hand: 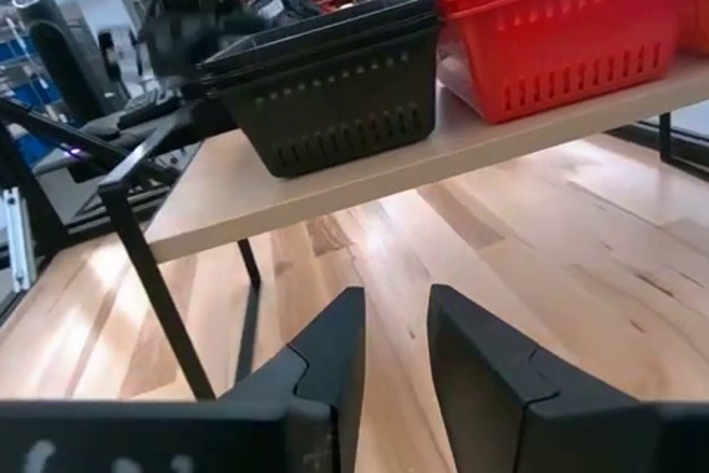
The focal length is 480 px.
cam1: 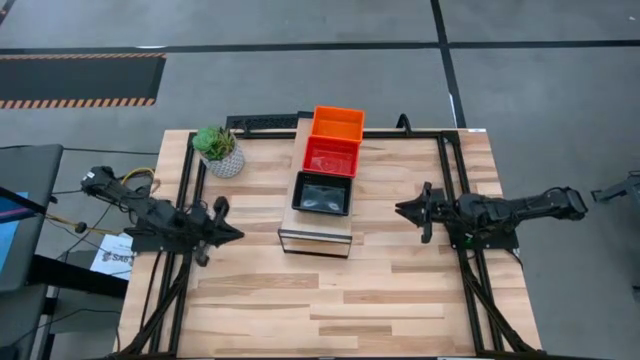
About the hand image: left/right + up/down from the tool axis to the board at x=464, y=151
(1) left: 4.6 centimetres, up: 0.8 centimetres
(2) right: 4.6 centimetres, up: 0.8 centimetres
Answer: 2
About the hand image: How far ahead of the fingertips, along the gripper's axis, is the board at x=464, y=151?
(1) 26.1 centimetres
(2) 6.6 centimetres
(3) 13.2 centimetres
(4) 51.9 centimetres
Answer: 3
